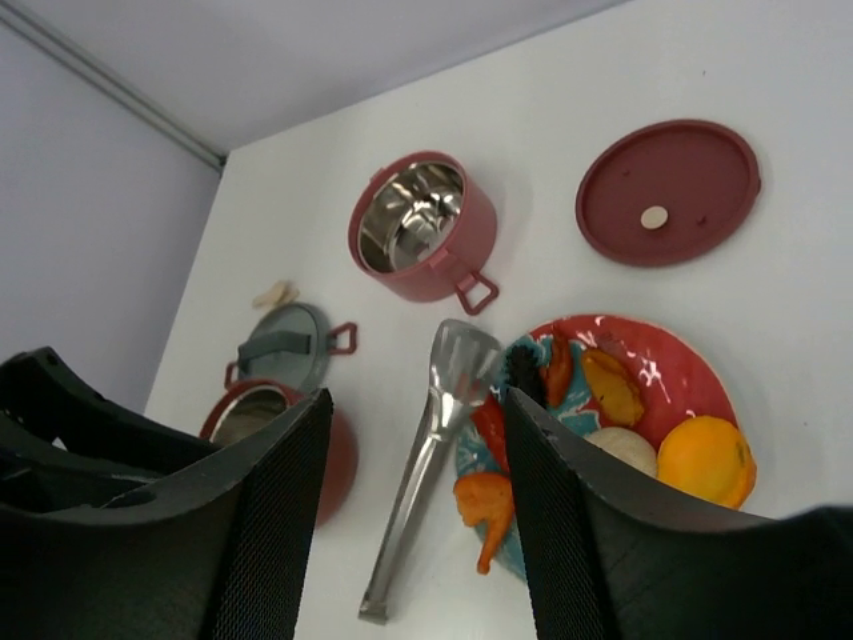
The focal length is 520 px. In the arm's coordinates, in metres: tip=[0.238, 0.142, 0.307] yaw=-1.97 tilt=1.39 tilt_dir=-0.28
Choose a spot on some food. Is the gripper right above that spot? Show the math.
Food: at (707, 460)
Spot straight below the gripper: (640, 516)
Gap right in the image ≈ 0.054 m
Gap up in the image ≈ 0.024 m
Image right, in the arm's axes = (cos(yaw), sin(yaw)) = (cos(-1.97), sin(-1.97)) = (-0.389, -0.921)
Image up, in the arm's axes = (-sin(yaw), cos(yaw)) = (0.921, -0.389)
Move = gap right × image right + gap up × image up = 0.054 × (-0.389, -0.921) + 0.024 × (0.921, -0.389) = (0.001, -0.059) m
Goal = tip + move = (0.238, 0.142) + (0.001, -0.059) = (0.239, 0.083) m
Length of the move = √(0.001² + (-0.059)²) = 0.059 m
Lined up (within 0.02 m)? 0.059 ≥ 0.02, so no
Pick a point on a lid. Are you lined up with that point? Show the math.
Lid: at (676, 186)
Spot straight below the gripper: (640, 516)
Gap right in the image ≈ 0.080 m
Gap up in the image ≈ 0.261 m
Image right, in the arm's axes = (cos(yaw), sin(yaw)) = (cos(-1.97), sin(-1.97)) = (-0.389, -0.921)
Image up, in the arm's axes = (-sin(yaw), cos(yaw)) = (0.921, -0.389)
Move = gap right × image right + gap up × image up = 0.080 × (-0.389, -0.921) + 0.261 × (0.921, -0.389) = (0.209, -0.175) m
Goal = tip + move = (0.238, 0.142) + (0.209, -0.175) = (0.447, -0.033) m
Length of the move = √(0.209² + (-0.175)²) = 0.273 m
Lined up (within 0.02 m)? 0.273 ≥ 0.02, so no
